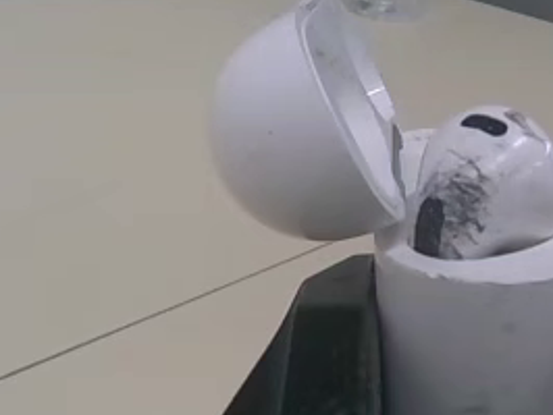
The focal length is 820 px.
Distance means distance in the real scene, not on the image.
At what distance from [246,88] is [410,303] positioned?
0.077 feet

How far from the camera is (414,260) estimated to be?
0.070 meters

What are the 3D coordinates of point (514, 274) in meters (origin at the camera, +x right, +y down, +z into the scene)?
(0.020, 0.006, 0.066)

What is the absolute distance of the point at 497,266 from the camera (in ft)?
0.221

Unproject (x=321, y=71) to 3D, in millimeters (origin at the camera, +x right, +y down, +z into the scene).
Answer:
(4, -12, 70)

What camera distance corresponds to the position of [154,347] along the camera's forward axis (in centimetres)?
25.5

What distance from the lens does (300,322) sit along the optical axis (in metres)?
0.072

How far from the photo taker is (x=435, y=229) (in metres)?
0.070

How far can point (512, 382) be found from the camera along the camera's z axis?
0.070 metres

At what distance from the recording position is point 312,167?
2.72 inches

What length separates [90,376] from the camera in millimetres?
243

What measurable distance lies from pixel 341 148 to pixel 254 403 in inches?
0.86

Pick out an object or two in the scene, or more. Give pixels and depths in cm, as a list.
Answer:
- earbud case [477,386]: 7.0 cm
- rounded seated earbud [485,183]: 6.8 cm
